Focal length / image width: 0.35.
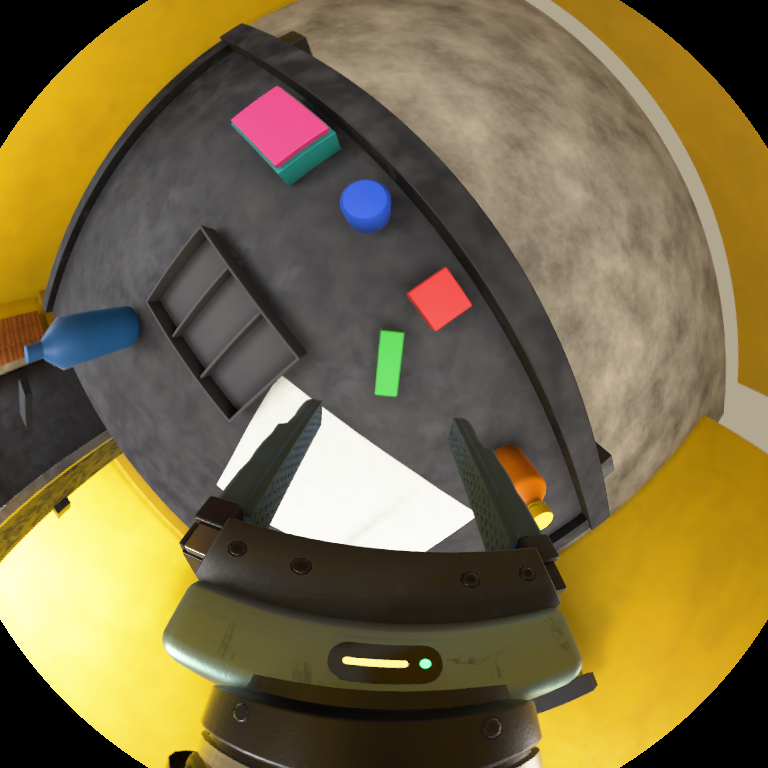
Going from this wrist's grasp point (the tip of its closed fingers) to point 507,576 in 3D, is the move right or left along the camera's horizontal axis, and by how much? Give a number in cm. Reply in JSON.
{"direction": "right", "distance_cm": 2.7}

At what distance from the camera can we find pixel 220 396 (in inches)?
12.76

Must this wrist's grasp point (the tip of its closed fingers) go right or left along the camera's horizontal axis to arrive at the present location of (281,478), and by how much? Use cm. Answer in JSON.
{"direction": "left", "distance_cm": 4.2}

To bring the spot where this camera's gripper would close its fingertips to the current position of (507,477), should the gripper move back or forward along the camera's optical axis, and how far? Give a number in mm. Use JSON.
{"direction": "back", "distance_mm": 62}

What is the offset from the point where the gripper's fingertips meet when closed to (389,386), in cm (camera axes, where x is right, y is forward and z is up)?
(0.5, 13.8, 2.0)

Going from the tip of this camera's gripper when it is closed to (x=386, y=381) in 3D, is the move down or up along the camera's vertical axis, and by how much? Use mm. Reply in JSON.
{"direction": "up", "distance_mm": 26}

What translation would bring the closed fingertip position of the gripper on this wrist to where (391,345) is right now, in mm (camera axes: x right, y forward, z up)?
(7, 124, 65)

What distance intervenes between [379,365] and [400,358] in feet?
0.08

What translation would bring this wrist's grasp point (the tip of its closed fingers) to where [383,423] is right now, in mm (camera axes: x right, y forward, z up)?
(-2, 182, -28)

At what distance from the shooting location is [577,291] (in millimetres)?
946

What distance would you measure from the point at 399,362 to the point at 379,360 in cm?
2.2

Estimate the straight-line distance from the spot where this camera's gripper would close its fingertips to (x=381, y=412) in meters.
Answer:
0.18

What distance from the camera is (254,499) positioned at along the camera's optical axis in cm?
7.6

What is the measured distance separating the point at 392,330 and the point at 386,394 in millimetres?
72

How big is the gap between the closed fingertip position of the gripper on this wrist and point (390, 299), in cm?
18.1

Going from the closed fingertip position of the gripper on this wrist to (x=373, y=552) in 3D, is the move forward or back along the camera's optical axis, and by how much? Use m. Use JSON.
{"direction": "back", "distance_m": 0.113}

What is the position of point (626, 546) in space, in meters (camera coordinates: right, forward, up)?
(1.668, 1.086, -1.118)

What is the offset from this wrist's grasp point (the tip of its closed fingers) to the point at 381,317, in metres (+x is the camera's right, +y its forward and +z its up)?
(-0.004, 0.142, 0.100)

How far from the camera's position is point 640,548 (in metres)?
0.99

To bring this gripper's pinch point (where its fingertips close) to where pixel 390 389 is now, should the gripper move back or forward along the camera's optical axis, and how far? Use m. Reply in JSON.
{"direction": "forward", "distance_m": 0.139}
